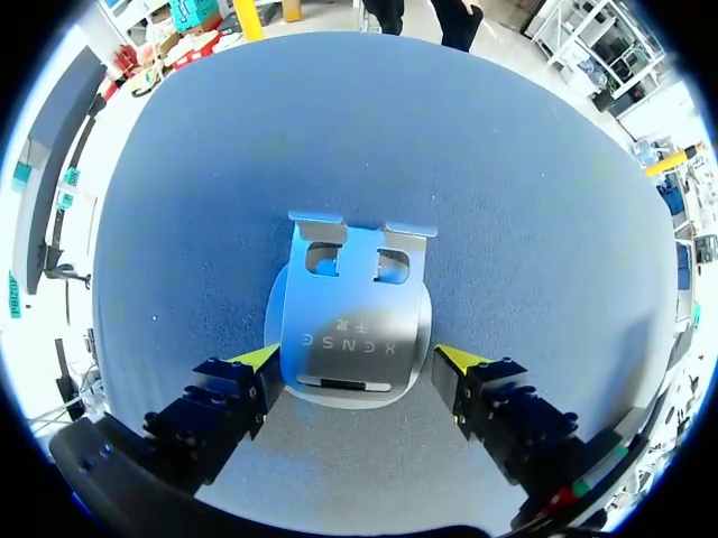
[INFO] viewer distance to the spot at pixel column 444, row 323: 4.6 in
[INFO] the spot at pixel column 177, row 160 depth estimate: 4.6 in
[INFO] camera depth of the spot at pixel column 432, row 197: 4.9 in
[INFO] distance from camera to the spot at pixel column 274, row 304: 4.4 in
